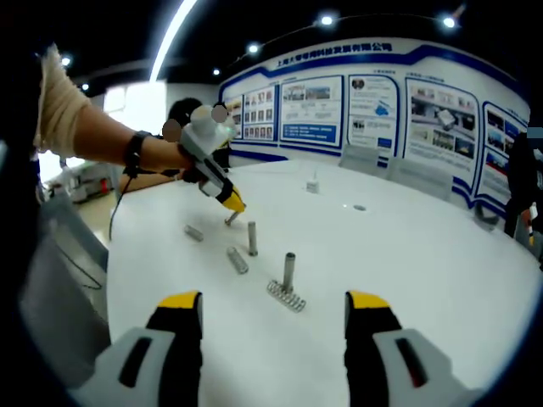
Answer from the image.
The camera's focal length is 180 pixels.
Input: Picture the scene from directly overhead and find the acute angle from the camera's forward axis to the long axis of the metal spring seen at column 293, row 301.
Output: roughly 42°
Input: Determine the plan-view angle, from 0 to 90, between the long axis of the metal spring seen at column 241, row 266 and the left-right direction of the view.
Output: roughly 55°
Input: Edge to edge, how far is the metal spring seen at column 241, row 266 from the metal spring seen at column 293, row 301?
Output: roughly 42 millimetres
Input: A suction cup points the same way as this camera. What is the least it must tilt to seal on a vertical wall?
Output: roughly 22°
